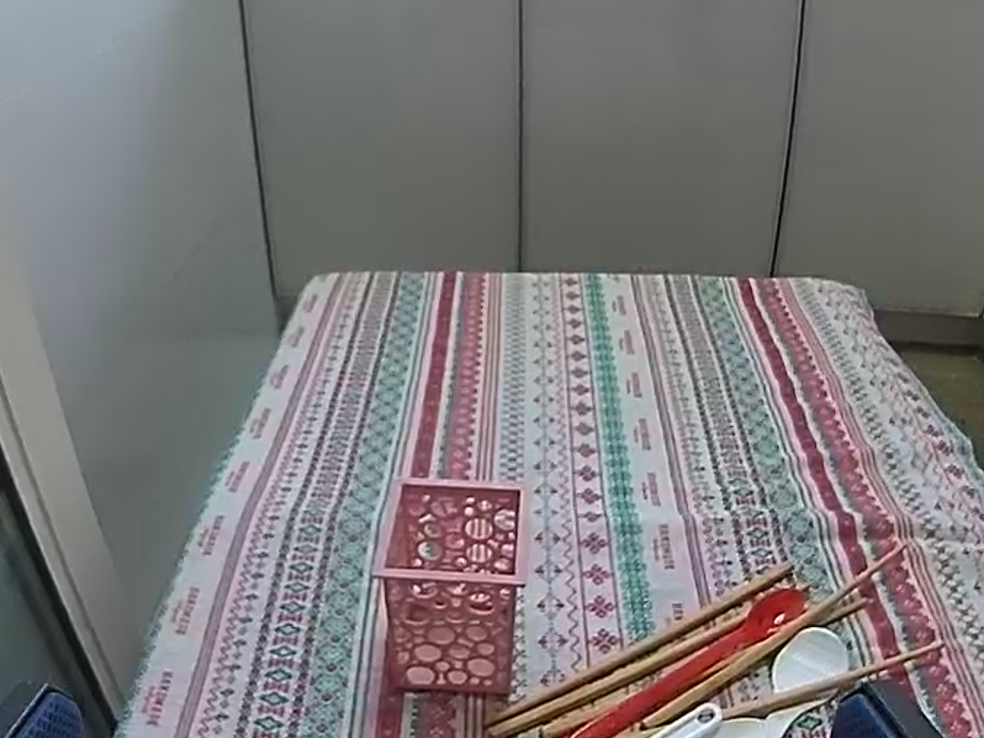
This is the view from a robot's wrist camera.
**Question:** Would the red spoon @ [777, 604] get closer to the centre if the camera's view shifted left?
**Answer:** no

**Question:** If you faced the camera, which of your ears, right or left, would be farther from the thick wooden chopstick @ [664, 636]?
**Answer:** right

